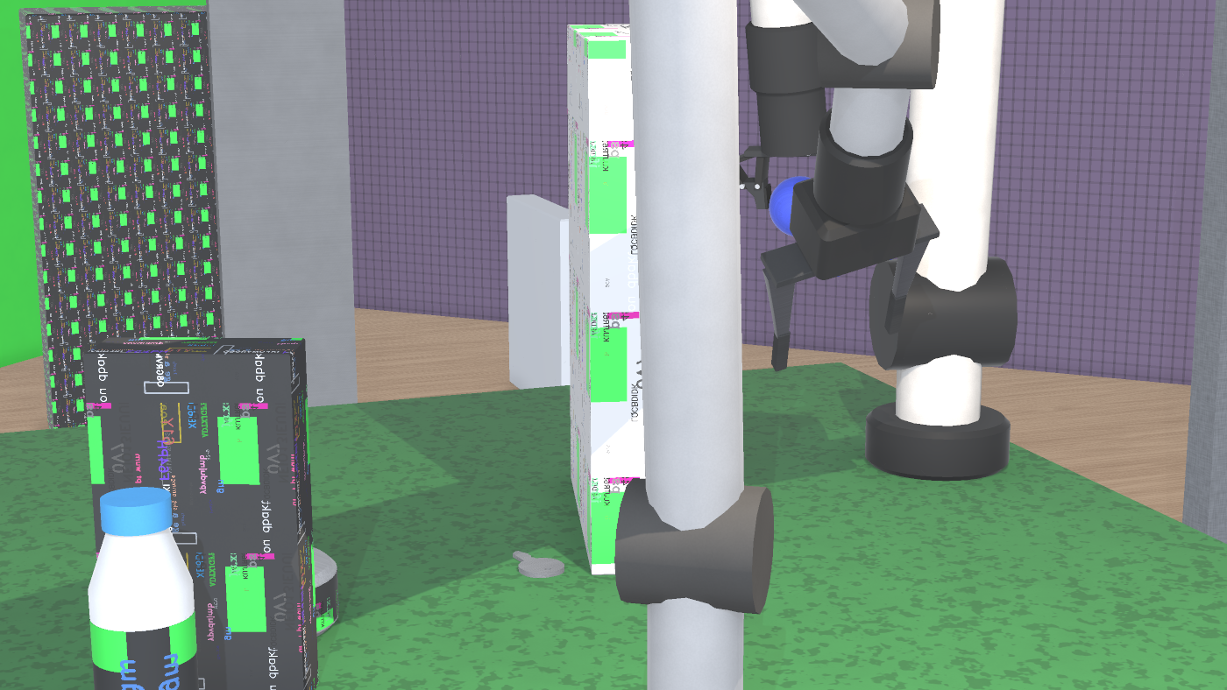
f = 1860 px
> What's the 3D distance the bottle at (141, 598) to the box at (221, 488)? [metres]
0.097 m
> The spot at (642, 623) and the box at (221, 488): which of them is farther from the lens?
the spot at (642, 623)
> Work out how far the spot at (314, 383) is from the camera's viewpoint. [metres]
3.310 m
